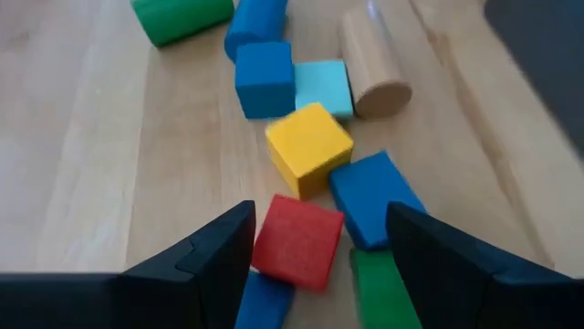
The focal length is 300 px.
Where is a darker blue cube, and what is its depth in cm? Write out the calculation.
Pixel: (265, 67)
Endpoints: (261, 43), (267, 117)
Span in the image = √((267 - 261)² + (117 - 43)²) = 74 px
Physical span ≈ 3.9 cm
Distance = focal length · physical span / span in the image = 300 · 3.9 / 74 = 15.8 cm
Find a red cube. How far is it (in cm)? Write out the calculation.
Pixel: (297, 242)
Endpoints: (286, 281), (308, 204)
Span in the image = √((308 - 286)² + (281 - 204)²) = 80 px
Physical span ≈ 3.0 cm
Distance = focal length · physical span / span in the image = 300 · 3.0 / 80 = 11.2 cm
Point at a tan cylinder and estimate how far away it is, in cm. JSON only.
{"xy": [380, 86], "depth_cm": 14.4}
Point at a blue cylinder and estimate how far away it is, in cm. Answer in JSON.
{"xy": [256, 26], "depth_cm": 16.9}
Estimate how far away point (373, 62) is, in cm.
15.1
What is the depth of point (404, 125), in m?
0.165
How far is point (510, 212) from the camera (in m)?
0.139
